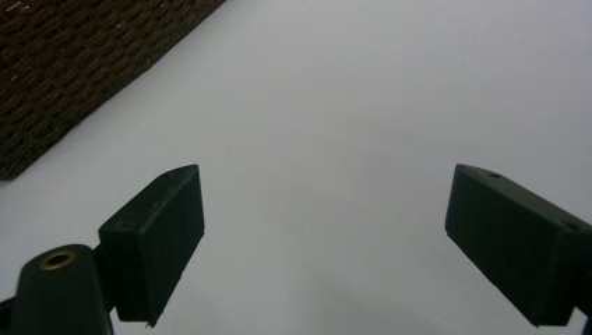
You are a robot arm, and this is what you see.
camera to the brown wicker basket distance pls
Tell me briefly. Close to 29.9 centimeters.
